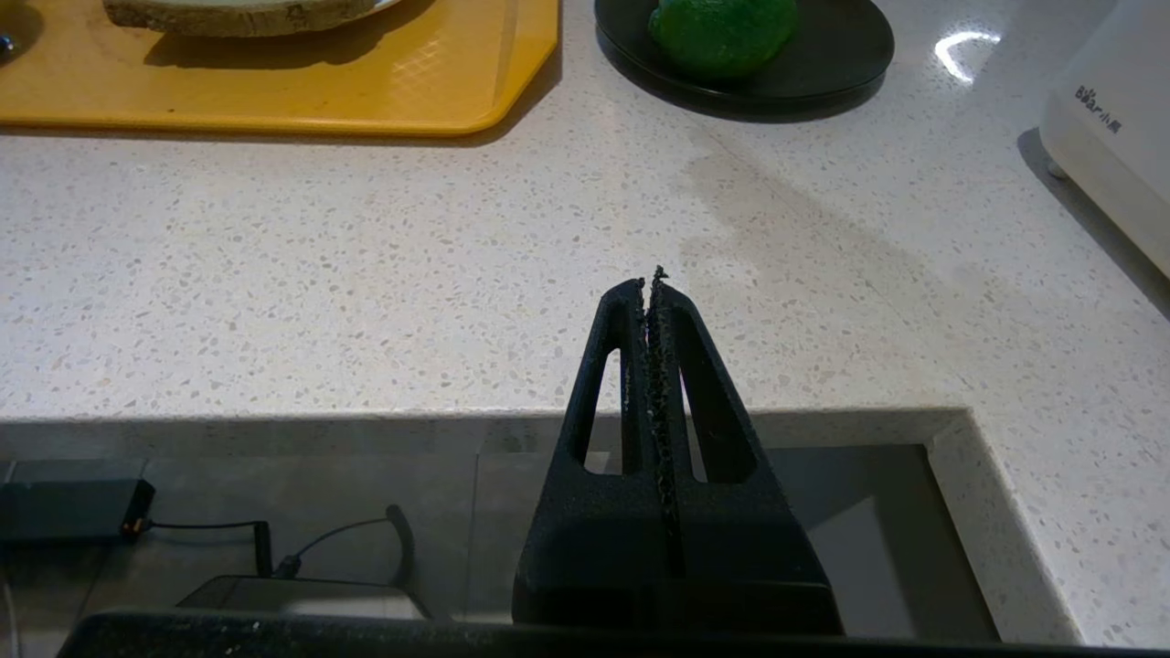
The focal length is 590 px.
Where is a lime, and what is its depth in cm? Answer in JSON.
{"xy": [722, 32], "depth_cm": 32.6}
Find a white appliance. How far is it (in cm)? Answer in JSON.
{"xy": [1115, 119], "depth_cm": 28.5}
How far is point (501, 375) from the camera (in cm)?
24.3
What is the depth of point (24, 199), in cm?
28.5
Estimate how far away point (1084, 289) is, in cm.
29.0
